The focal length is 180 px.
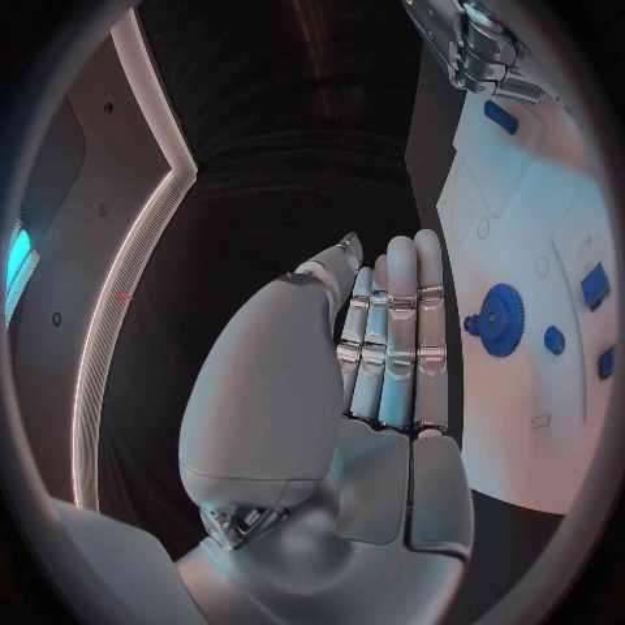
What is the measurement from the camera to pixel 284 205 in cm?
77.5

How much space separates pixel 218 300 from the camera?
27.71 inches

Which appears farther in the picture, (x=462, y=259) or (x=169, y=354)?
(x=169, y=354)

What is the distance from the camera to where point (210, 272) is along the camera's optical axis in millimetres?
761

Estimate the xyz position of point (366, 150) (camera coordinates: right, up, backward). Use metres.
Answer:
(0.278, 0.698, -0.768)

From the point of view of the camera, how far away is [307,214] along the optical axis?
733 mm

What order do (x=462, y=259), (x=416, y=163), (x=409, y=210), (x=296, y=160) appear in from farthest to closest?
(x=296, y=160)
(x=409, y=210)
(x=416, y=163)
(x=462, y=259)

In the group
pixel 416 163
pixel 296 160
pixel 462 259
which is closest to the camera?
pixel 462 259

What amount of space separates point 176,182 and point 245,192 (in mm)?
897

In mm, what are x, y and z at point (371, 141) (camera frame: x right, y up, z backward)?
(303, 731, -738)

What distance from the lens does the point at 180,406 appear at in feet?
1.972

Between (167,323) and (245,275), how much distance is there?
1.698 feet

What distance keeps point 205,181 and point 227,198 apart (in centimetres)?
45.1

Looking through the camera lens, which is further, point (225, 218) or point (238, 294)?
point (225, 218)

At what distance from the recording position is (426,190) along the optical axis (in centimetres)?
33.5

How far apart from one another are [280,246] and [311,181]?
1.104 feet

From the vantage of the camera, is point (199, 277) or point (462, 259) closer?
point (462, 259)

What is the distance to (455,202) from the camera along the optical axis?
215 mm

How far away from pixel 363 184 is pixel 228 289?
727mm

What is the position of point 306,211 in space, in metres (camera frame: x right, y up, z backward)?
(-0.036, 0.363, -0.738)

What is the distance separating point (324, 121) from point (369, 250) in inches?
27.54

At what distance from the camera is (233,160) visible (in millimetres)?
1033

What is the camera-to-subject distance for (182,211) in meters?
1.035
